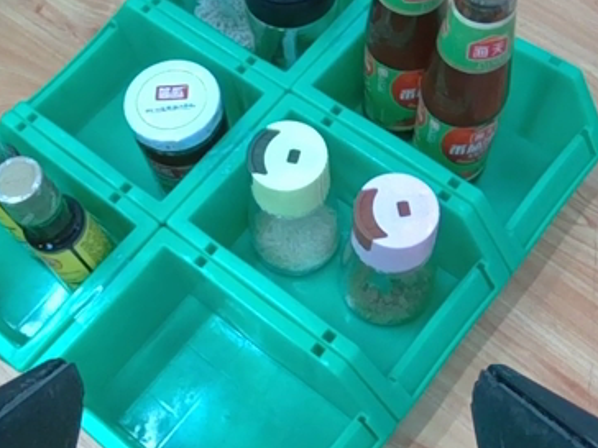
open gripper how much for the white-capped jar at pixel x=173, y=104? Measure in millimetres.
59 mm

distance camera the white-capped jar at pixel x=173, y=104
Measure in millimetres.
438 mm

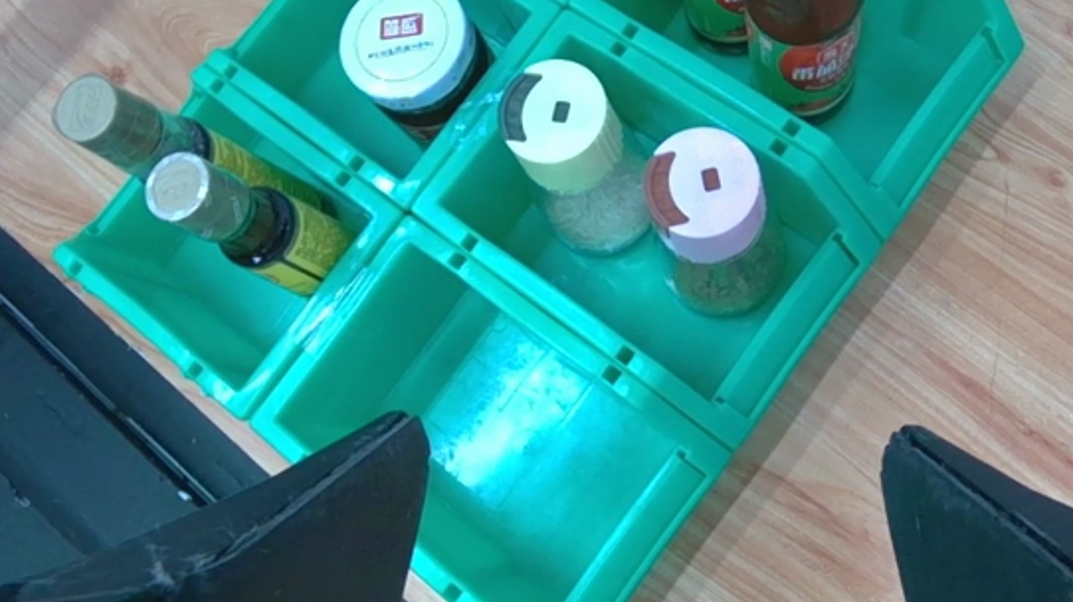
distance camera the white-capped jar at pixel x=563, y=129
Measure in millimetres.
352 mm

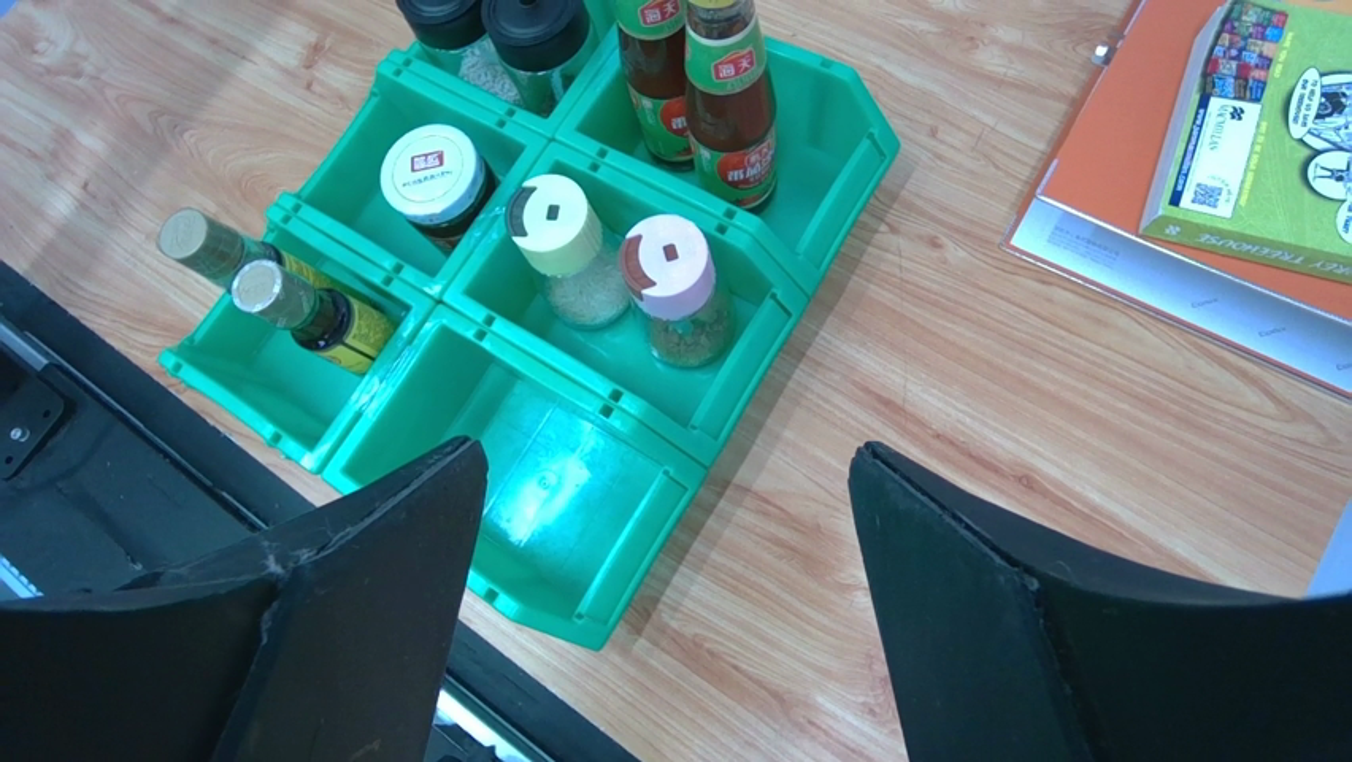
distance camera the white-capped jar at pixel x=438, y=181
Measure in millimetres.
399 mm

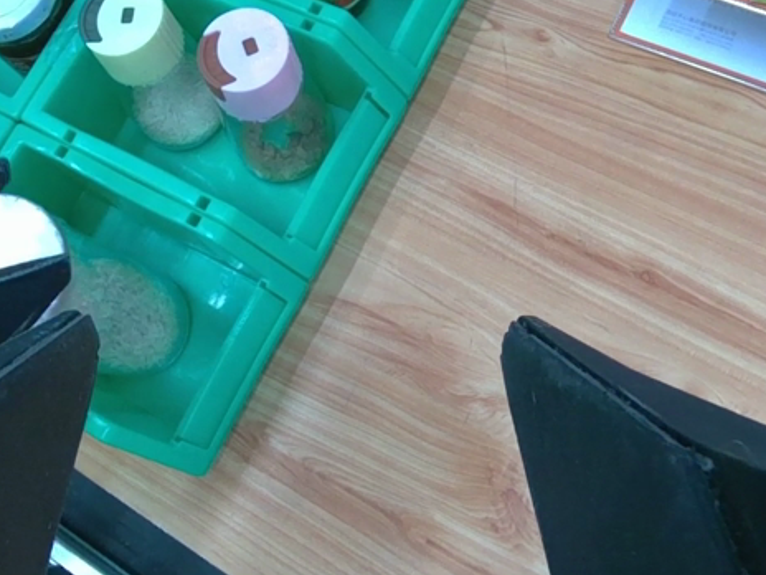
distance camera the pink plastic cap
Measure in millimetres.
346 mm

